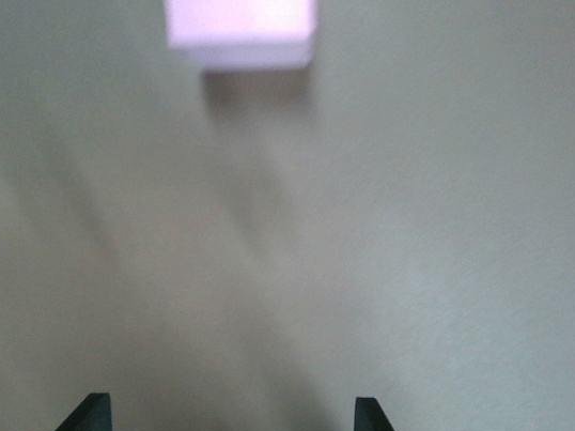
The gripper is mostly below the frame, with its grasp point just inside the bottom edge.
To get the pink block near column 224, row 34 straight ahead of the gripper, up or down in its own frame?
up
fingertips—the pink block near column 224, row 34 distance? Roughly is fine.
16 centimetres
